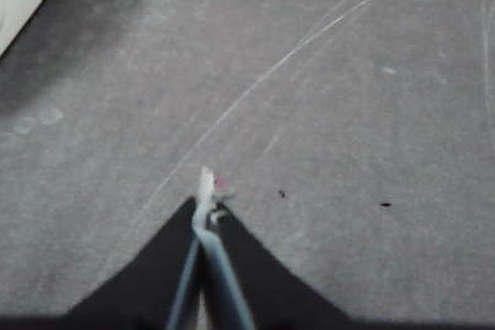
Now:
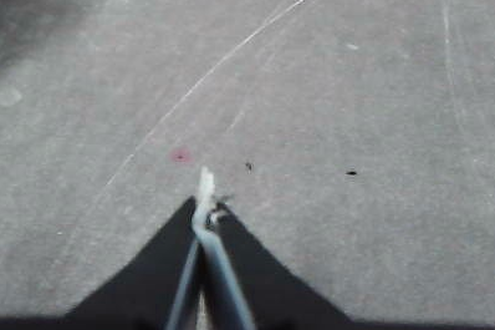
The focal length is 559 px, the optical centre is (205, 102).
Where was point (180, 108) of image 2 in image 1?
[215, 132]
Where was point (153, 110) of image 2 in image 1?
[189, 132]
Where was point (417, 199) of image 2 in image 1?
[451, 235]
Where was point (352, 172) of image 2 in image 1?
[386, 204]
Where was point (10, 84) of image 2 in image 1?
[52, 102]
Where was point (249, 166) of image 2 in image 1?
[282, 194]
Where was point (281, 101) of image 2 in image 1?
[315, 126]
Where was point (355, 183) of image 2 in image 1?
[388, 216]
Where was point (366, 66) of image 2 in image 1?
[402, 92]
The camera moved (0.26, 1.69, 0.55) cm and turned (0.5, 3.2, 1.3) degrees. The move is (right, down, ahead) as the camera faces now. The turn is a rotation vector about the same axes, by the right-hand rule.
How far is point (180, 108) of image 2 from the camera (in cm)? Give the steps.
Same point in image 1: (215, 132)
Lens distortion: small
Without the rotation = (215, 132) rotated by (-0.5, -3.2, -1.3) degrees = (185, 137)
Disparity in y = 137 - 108 = 29 px
Pixels from centre = 137 - 102 = 35 px
Depth = (focal length * move down - pixels from centre * move ahead) / disparity = (559 * 1.69 - 35 * 0.55) / 29 = (944.71 - 19.25) / 29 = 925.46 / 29 = 31.9 cm
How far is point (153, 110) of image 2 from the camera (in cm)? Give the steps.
Same point in image 1: (189, 132)
Lens distortion: small
Without the rotation = (189, 132) rotated by (-0.5, -3.2, -1.3) degrees = (158, 138)
Disparity in y = 138 - 110 = 28 px
Pixels from centre = 138 - 102 = 36 px
Depth = (focal length * move down - pixels from centre * move ahead) / disparity = (559 * 1.69 - 36 * 0.55) / 28 = (944.71 - 19.8) / 28 = 924.91 / 28 = 33.0 cm
